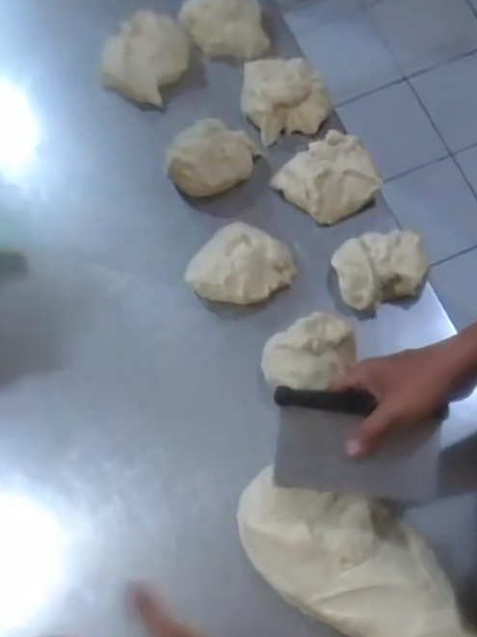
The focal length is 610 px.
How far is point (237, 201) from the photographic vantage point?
81.6cm

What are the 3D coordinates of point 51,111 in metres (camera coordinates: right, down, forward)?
(-0.254, -0.284, 1.028)

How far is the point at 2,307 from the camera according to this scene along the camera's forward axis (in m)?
0.825

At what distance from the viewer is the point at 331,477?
21.06 inches

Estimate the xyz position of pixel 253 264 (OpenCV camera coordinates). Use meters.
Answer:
(0.023, -0.056, 0.724)

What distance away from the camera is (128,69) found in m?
0.946

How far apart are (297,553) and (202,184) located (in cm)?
47.5

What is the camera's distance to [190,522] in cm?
67.2

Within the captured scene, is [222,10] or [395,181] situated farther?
[395,181]

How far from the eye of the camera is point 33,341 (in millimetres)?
812

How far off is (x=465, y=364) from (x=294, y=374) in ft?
0.729

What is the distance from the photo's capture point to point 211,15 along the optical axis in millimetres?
930

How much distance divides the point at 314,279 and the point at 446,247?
3.576 ft

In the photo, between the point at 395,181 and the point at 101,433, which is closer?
the point at 101,433

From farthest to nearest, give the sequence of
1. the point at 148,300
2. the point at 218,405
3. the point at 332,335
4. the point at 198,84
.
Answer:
the point at 198,84, the point at 148,300, the point at 218,405, the point at 332,335

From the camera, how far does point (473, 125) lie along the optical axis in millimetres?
1883

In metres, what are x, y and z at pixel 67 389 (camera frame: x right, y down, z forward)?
(-0.198, 0.092, 0.780)

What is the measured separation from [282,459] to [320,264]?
0.996 ft

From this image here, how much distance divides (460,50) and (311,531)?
6.157 ft

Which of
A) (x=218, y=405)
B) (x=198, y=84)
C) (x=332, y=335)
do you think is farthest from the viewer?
(x=198, y=84)

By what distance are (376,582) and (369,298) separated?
1.069ft

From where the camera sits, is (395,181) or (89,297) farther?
(395,181)

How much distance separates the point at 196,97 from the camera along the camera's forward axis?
36.03 inches
